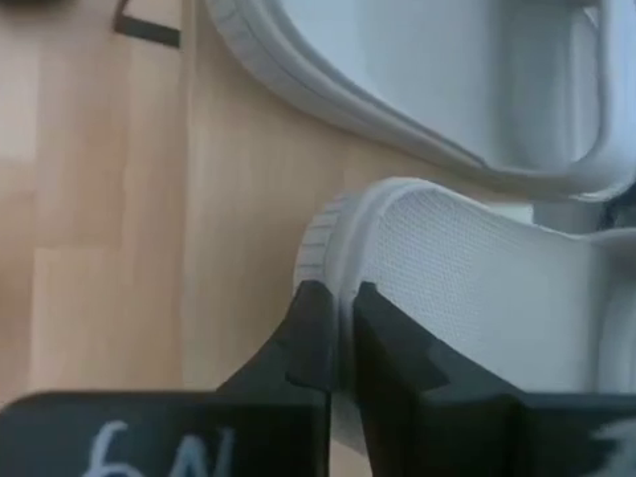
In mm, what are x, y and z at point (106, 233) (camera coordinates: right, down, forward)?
(-127, -3, 250)

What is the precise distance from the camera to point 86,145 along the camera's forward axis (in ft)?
0.798

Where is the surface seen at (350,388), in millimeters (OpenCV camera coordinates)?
(6, 30, 85)

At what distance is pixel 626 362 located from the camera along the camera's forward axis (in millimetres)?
222

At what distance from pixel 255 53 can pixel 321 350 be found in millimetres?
94

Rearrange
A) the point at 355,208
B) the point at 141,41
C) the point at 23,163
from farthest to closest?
the point at 141,41
the point at 23,163
the point at 355,208

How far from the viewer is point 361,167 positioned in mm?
164

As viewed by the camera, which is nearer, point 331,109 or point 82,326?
point 331,109

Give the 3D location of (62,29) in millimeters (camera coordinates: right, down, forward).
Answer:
(-146, -119, 235)

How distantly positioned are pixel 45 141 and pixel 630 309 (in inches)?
12.61

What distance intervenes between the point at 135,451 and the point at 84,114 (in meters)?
0.256

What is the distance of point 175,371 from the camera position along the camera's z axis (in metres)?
0.276

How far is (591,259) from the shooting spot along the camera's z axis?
0.216m

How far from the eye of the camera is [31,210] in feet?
0.744

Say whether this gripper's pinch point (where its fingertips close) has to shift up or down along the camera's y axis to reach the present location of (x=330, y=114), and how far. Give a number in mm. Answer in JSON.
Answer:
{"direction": "up", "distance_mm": 60}

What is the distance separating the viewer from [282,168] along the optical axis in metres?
0.147

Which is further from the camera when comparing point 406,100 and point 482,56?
point 482,56

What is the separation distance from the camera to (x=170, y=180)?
0.273 meters

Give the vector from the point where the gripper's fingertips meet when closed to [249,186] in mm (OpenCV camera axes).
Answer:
(-26, -35, 31)

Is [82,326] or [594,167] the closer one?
[594,167]

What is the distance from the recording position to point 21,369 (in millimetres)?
225

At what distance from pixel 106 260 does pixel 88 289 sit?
0.065 feet

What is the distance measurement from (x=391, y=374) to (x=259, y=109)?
0.344 ft

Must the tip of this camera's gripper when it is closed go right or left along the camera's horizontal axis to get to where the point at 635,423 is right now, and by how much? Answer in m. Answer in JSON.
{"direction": "right", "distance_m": 0.023}

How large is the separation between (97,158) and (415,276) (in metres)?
0.202

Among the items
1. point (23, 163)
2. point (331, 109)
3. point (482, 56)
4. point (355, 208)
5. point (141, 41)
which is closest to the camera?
point (355, 208)

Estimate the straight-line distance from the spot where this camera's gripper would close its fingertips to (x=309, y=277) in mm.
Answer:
10
